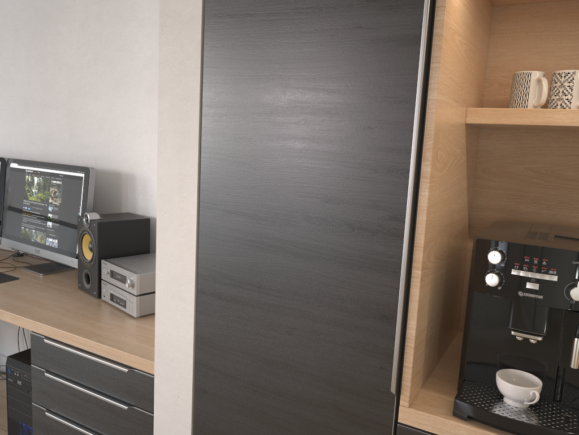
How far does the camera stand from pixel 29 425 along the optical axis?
77.4 inches

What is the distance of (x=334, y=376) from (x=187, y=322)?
469mm

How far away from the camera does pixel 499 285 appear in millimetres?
1136

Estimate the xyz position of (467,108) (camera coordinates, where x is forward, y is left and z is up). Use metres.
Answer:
(1.34, -0.48, 0.29)

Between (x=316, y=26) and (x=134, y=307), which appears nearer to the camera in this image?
(x=316, y=26)

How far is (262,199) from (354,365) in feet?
1.54

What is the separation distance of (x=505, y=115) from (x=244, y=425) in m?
1.09

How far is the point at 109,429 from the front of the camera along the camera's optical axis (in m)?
1.68

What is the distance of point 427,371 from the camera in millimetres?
1289

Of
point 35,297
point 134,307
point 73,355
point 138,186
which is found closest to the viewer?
point 73,355

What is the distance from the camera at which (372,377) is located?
1189 mm

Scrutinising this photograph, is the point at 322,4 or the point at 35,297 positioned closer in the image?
the point at 322,4

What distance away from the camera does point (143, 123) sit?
2265 millimetres

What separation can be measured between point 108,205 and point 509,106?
1.84 metres

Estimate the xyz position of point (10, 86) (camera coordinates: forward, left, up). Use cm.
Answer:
(271, 151, 71)

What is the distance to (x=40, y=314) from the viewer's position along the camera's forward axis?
1894mm

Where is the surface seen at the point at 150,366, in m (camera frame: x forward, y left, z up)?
(1.55, 0.43, -0.46)

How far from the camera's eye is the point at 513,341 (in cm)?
117

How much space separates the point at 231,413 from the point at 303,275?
18.9 inches

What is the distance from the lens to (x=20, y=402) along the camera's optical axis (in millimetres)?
1981

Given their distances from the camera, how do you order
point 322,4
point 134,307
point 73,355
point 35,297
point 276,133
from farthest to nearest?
point 35,297 → point 134,307 → point 73,355 → point 276,133 → point 322,4

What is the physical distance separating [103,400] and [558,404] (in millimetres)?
1343

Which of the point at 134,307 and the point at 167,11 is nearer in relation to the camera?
the point at 167,11
